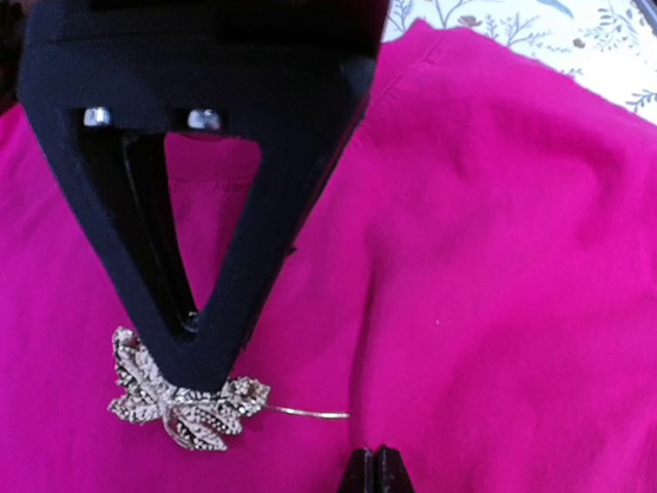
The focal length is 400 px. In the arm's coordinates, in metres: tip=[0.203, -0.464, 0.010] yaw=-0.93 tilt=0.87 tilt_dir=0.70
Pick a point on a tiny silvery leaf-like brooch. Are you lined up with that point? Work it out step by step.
Tiny silvery leaf-like brooch: at (197, 418)
Where the gripper would land if lowered straight down: (375, 462)
Error right in the image: about -0.050 m
Error up in the image: about 0.010 m
Image right, in the arm's axes = (cos(yaw), sin(yaw)) = (cos(-0.93), sin(-0.93)) = (0.598, -0.802)
Image up, in the arm's axes = (-sin(yaw), cos(yaw)) = (0.802, 0.598)
Move = error right * image right + error up * image up = -0.050 * (0.598, -0.802) + 0.010 * (0.802, 0.598) = (-0.022, 0.046) m
Target = tip + move = (0.203, -0.464) + (-0.022, 0.046) = (0.181, -0.418) m
Length of the move = sqrt((-0.022)^2 + 0.046^2) = 0.051 m
Lined up (within 0.02 m)? 0.051 >= 0.02, so no
